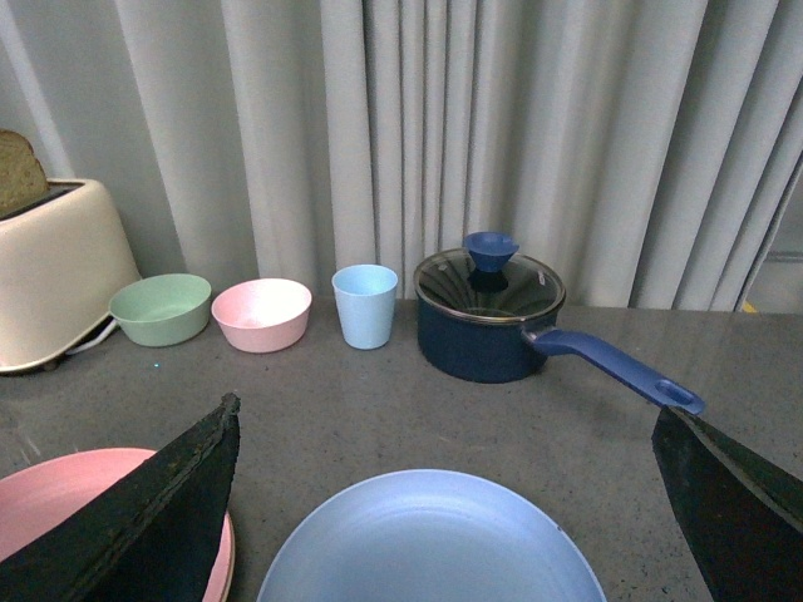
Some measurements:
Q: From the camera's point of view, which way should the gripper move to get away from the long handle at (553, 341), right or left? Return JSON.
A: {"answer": "left"}
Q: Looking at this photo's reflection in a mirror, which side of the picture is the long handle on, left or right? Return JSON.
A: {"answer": "left"}
